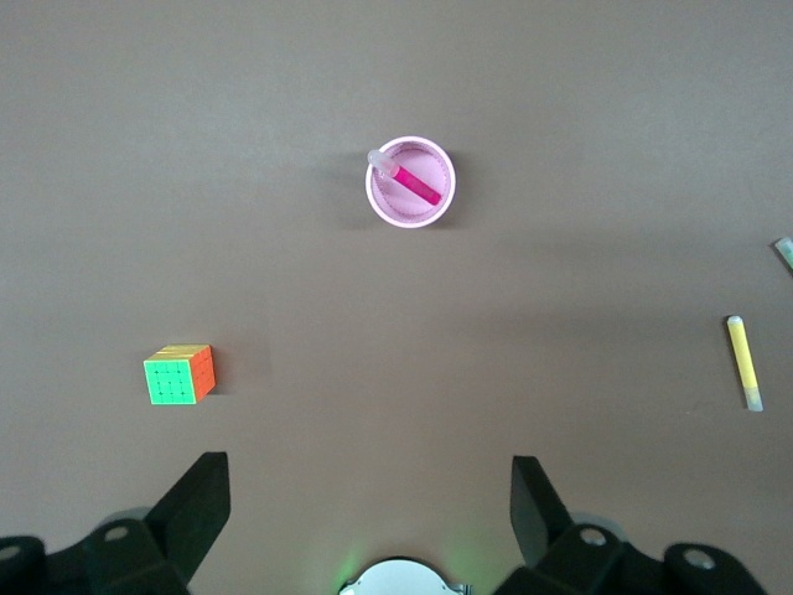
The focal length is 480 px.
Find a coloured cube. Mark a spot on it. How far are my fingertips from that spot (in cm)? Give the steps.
Where the fingertips would meet: pixel (369, 484), depth ≈ 16.4 cm
Coloured cube: pixel (180, 372), depth ≈ 58.7 cm
Forward = object depth − fingertip depth = 58.7 − 16.4 = 42.3 cm
Right of the fingertips ≈ -25.9 cm
Down from the fingertips ≈ 2.3 cm
Distance = √(forward² + right² + down²) = √(42.3² + (-25.9)² + 2.3²) = 49.7 cm
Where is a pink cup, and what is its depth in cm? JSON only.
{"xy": [411, 207], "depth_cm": 57.5}
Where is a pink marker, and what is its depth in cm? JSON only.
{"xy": [381, 161], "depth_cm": 46.7}
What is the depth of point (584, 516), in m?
0.667
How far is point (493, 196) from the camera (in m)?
0.571
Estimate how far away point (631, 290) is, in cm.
58.9
